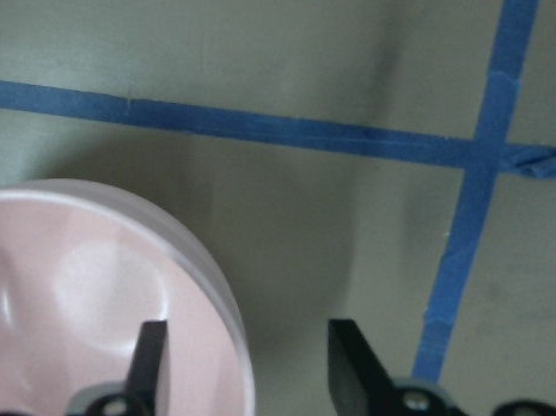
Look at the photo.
**Question:** left or right to line up w/ the small deep pink bowl at [8, 300]?
(a) right
(b) left
**Answer:** b

**Question:** How far must you still advance to be level with the small deep pink bowl at [8, 300]?
(a) 29 mm
(b) 43 mm
**Answer:** b

